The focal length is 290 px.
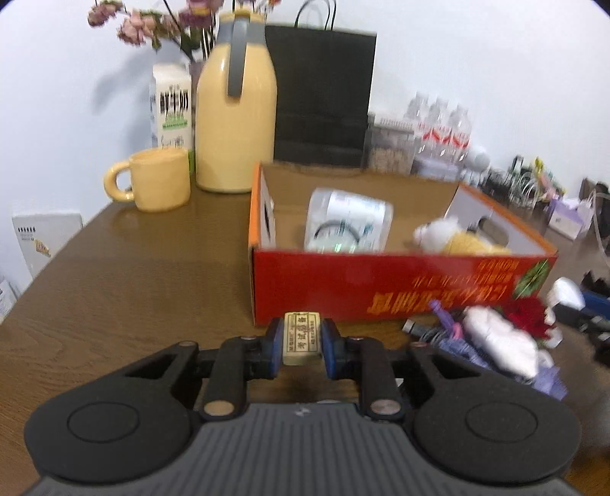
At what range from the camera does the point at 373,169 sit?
0.59 metres

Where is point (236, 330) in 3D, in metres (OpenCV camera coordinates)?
(-0.051, 0.058, 0.209)

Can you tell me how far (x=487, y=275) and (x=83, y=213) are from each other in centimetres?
99.5

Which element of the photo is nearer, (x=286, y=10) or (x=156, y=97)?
(x=156, y=97)

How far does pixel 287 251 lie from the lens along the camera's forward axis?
0.575ft

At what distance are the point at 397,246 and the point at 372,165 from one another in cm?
29.9

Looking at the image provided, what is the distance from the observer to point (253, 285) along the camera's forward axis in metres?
0.19

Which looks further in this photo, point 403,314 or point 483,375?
point 403,314

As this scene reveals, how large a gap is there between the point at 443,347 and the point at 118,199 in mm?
461

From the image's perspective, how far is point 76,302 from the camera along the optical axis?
0.20 m

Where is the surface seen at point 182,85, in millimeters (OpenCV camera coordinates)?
(-227, -318, 432)

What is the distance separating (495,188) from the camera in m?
0.67

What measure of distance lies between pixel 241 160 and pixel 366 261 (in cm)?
32.2

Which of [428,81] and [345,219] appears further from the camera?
[428,81]

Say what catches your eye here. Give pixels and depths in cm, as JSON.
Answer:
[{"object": "red box", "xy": [381, 278], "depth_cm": 19.6}, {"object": "eraser", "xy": [300, 337], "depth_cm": 12.8}]

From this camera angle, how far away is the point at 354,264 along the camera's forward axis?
186 mm

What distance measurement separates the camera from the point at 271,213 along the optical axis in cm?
35.7

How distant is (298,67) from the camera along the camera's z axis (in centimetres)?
48.1
